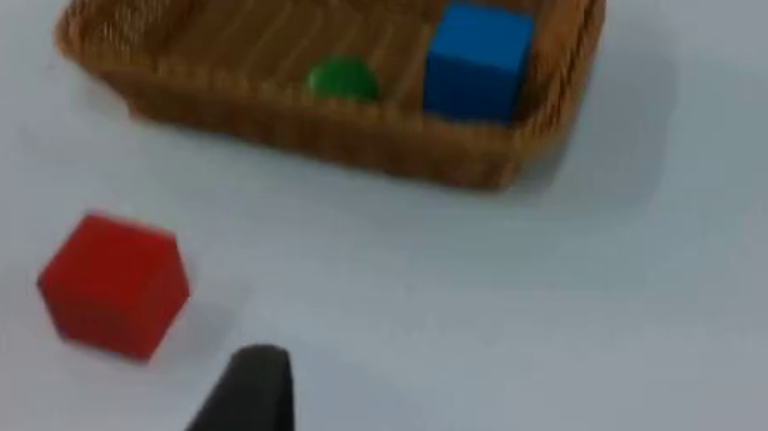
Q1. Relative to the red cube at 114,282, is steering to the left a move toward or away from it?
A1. toward

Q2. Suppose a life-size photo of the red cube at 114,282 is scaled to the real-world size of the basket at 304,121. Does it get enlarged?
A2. yes

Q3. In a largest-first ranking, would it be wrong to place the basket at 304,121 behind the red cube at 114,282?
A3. yes

